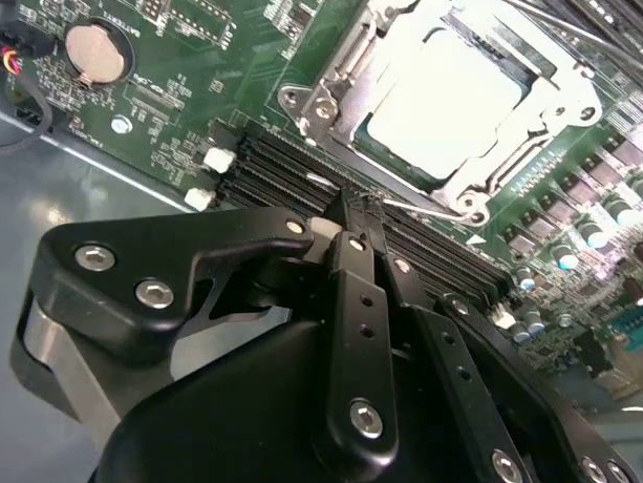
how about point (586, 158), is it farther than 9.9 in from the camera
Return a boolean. false
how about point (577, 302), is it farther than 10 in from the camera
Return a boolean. false
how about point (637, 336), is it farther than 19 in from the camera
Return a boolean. false
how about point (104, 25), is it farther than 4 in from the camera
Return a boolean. true
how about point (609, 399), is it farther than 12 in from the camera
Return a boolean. false
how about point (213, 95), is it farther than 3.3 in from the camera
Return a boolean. true
